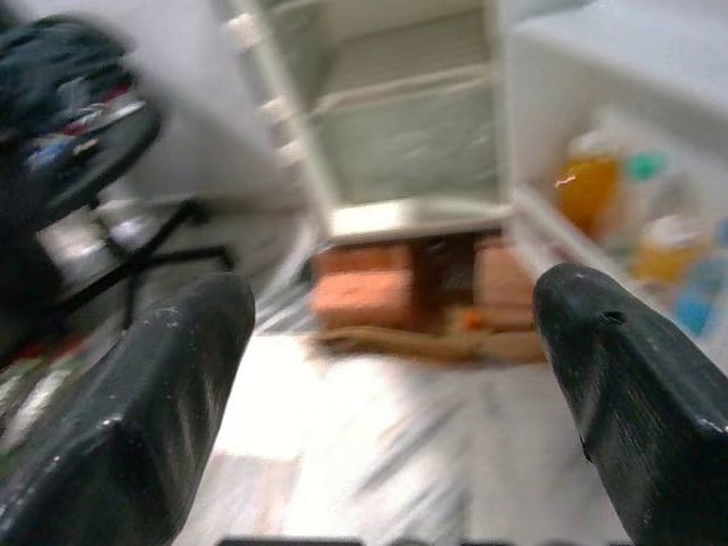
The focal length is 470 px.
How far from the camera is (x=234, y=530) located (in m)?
0.82

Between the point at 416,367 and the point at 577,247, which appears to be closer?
the point at 577,247

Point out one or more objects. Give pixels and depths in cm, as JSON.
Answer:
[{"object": "orange bottle", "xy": [589, 189], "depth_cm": 53.8}]

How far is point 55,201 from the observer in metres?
0.90

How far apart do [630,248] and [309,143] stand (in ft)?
1.87

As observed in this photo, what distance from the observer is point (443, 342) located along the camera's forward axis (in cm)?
92.4

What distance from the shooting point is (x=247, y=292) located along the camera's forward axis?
0.10 m

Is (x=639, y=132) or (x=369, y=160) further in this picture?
(x=369, y=160)

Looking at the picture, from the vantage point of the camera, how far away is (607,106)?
47.7cm

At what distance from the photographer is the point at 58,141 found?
36.77 inches

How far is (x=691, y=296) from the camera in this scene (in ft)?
1.37

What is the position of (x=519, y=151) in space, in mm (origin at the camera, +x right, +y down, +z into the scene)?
(197, -157, 594)

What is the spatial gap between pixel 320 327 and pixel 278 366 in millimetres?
142

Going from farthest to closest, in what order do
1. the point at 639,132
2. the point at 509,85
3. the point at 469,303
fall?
the point at 469,303 → the point at 509,85 → the point at 639,132

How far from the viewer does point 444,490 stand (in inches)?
30.80

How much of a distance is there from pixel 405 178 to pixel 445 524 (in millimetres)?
624

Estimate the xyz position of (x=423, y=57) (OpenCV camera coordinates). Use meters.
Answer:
(0.098, -0.374, 0.794)

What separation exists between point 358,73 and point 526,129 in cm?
37.8
